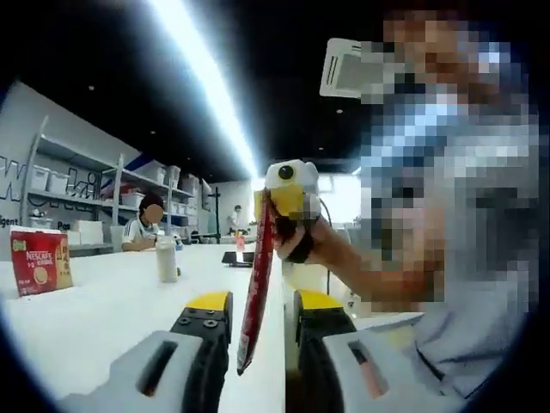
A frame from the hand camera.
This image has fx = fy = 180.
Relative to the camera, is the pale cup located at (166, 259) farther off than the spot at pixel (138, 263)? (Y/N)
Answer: N
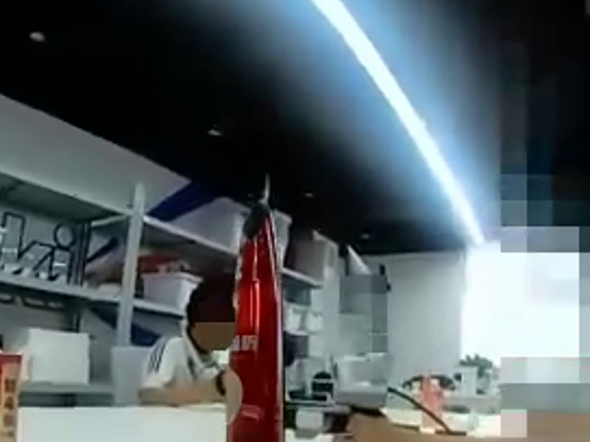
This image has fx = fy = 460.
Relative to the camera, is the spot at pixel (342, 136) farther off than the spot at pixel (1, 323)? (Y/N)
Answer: Y
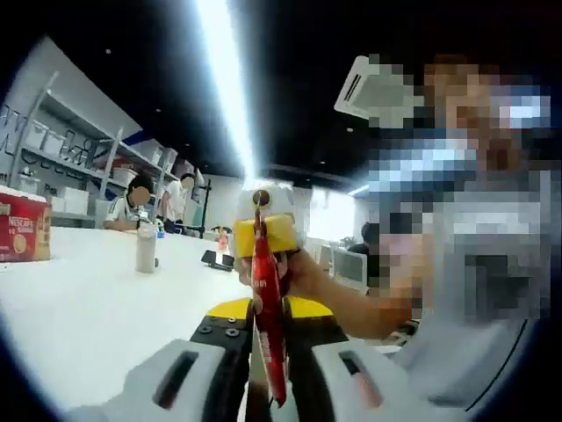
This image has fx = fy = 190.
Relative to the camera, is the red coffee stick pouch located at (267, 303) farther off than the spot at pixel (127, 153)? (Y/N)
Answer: N
